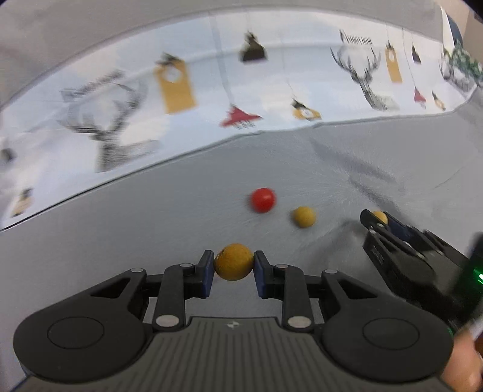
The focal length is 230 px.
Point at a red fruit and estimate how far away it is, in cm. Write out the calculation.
Pixel: (264, 197)
Opposite edges: (251, 204), (275, 196)
Size in the image = √((275 − 251)² + (204 − 196)²) = 25 px
Real size ≈ 3.2 cm
Distance = focal length × real size ÷ size in the image = 230 × 3.2 ÷ 25 = 29.4 cm
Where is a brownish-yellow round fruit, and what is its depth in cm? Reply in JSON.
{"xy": [234, 263], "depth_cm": 13.0}
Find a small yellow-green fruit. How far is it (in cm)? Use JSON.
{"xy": [378, 214], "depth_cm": 23.2}
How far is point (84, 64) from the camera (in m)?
0.28
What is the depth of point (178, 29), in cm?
30.7
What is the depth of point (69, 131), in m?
0.35
